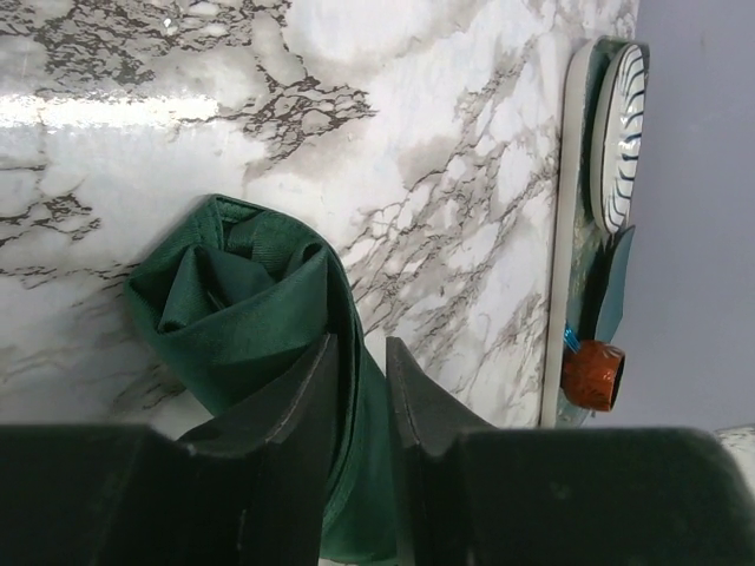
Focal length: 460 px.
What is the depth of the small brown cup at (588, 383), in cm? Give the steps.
Real span ≈ 7.7 cm
Endpoints: (583, 406), (598, 341)
Span in pixels = sqrt((598 - 583)^2 + (406 - 341)^2) = 67 px
Depth = focal length * real span / span in pixels = 460 * 7.7 / 67 = 52.9 cm
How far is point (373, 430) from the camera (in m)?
0.18
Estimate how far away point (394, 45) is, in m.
0.20
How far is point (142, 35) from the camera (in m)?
0.12
